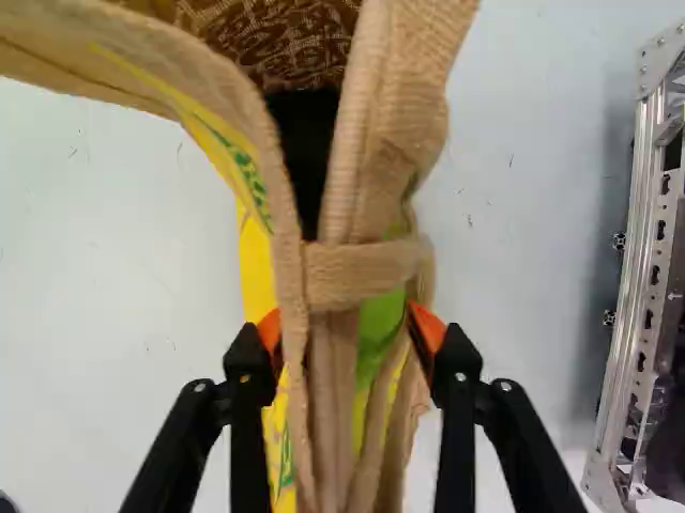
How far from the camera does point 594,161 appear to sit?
34.2cm

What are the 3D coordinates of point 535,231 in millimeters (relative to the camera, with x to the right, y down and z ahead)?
(253, -49, 351)

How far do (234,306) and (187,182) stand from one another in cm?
18.5

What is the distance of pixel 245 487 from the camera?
0.264 feet

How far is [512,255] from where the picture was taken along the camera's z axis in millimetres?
354

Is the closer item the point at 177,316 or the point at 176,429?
the point at 176,429

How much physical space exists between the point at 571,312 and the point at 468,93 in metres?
0.336

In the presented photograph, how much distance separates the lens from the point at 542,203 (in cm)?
34.8

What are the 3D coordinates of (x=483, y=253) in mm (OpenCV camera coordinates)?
(181, -18, 355)

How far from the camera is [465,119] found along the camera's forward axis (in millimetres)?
341

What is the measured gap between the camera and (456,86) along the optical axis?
1.109ft

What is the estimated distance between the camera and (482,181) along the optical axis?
1.138ft

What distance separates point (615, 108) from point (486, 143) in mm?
186

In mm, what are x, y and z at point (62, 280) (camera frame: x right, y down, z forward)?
(-428, 20, 366)

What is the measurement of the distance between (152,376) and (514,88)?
652 millimetres

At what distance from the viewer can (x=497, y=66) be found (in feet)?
1.100

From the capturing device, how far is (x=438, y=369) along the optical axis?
0.424 ft

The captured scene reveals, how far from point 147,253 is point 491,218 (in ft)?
1.595

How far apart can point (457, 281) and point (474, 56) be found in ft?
0.994

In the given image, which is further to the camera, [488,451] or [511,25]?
[488,451]
